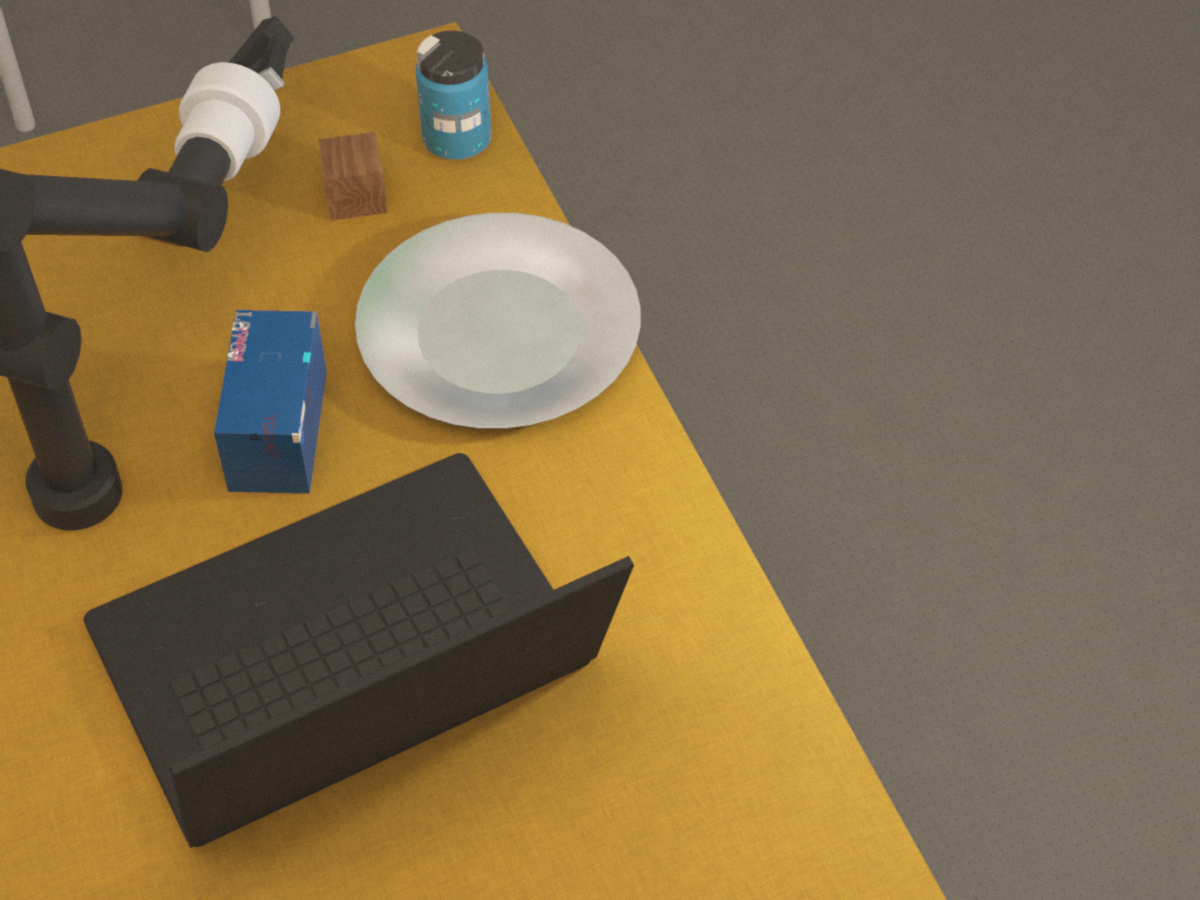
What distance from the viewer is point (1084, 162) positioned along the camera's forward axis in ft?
10.055

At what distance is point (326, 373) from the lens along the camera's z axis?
1829 mm

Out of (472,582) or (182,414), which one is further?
(182,414)

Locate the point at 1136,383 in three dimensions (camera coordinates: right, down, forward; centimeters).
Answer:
(72.0, -8.9, 281.1)

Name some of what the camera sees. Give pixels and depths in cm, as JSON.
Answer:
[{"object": "block", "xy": [353, 176], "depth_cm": 190.3}, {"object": "jar", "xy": [453, 95], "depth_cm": 191.7}]

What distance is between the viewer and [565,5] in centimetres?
327.9

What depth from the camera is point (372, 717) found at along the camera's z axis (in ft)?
4.821

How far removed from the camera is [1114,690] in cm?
252.1

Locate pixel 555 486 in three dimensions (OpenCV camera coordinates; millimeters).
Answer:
(-37, 31, 1755)

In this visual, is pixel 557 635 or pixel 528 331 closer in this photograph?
pixel 557 635

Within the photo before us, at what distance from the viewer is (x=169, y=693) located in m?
1.620

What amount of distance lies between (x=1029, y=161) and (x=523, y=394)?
4.876 ft

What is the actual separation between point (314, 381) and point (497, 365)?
16.6 centimetres

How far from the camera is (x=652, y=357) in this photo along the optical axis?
9.322 ft

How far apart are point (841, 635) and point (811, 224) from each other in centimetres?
69.3

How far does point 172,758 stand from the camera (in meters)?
1.586

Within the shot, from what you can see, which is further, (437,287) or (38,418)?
(437,287)

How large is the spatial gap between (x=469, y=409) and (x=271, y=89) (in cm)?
32.6
